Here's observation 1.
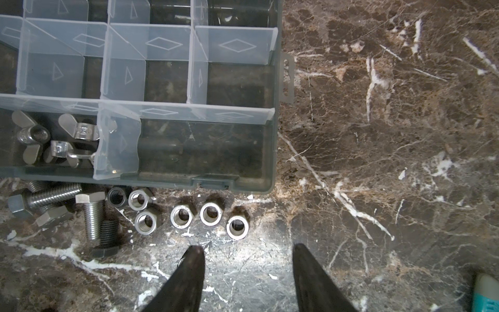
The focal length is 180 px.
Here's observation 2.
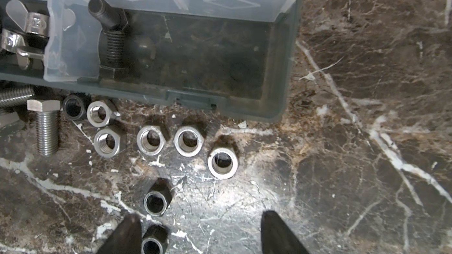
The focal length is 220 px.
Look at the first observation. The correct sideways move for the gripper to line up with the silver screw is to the left.
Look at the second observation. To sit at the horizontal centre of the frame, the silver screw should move right.
